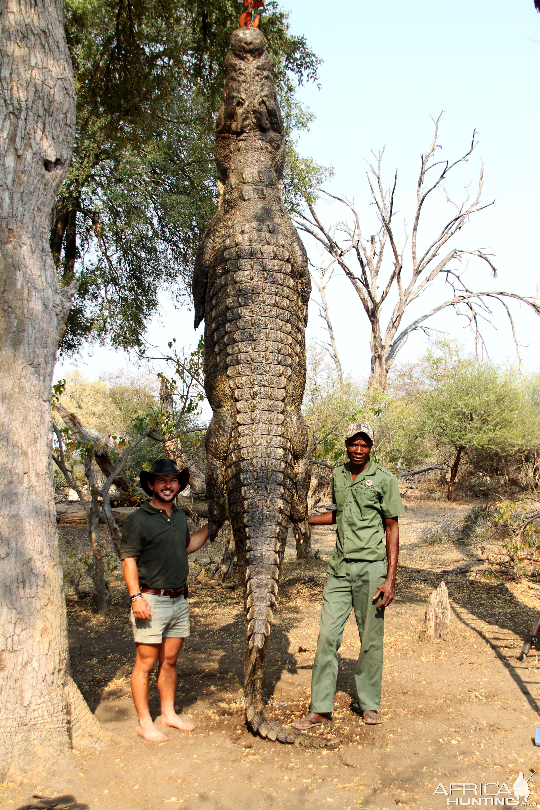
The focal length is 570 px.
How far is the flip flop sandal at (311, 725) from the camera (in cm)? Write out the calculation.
Endpoints: (293, 729), (328, 717)
Physical size ≈ 21.7 cm
Size in pixels = √((328 - 293)² + (729 - 717)²) = 37 px
Depth = focal length × physical size / size in pixels = 570 × 21.7 / 37 = 334.3 cm
